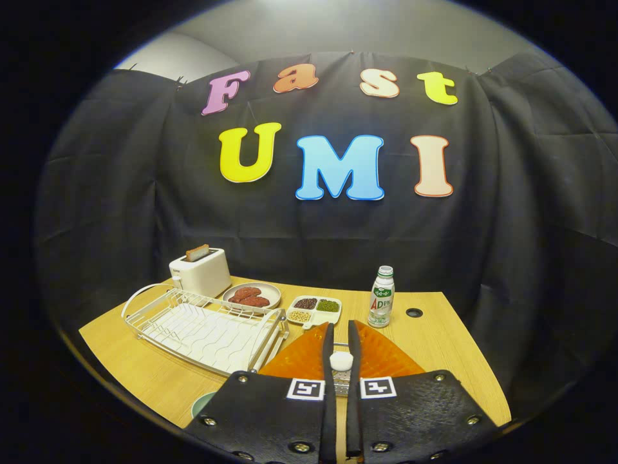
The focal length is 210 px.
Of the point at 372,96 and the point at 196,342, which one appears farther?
the point at 372,96

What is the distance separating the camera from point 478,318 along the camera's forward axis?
626 mm

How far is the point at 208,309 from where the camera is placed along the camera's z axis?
59.5 centimetres

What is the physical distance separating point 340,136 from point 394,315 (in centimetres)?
77.4

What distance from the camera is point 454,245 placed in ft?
2.362

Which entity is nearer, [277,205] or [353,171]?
[353,171]

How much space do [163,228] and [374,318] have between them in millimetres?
1130

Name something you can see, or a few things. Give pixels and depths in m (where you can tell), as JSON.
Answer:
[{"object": "small bottle", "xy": [381, 296], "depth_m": 0.477}, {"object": "orange plate", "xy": [302, 357]}, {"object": "dish rack", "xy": [203, 325], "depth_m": 0.477}, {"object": "spoon", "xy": [341, 361]}, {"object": "white toaster", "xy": [201, 272], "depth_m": 0.603}]

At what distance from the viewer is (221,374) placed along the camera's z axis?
12.09 inches

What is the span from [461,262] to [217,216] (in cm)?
111.1

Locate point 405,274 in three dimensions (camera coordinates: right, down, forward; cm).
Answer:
(39.6, 20.0, 78.9)

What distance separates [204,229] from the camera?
93.0cm

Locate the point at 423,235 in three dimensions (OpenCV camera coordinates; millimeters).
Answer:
(450, 13, 750)

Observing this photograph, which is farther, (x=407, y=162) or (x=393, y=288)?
(x=407, y=162)

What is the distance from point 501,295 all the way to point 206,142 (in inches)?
60.56

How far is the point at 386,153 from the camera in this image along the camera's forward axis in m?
0.739

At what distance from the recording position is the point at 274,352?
0.398m

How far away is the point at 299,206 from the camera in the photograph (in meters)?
0.841
